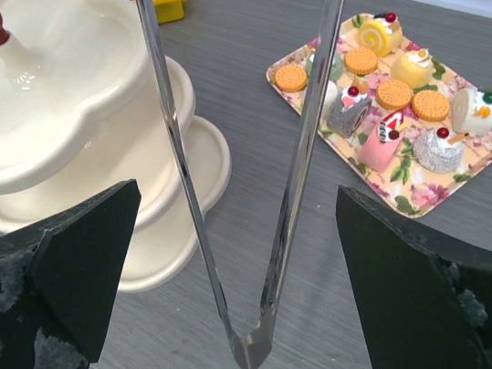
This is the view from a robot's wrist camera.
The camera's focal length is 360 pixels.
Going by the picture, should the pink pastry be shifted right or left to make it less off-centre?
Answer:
Left.
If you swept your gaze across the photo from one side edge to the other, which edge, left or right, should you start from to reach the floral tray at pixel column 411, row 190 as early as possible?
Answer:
Right.
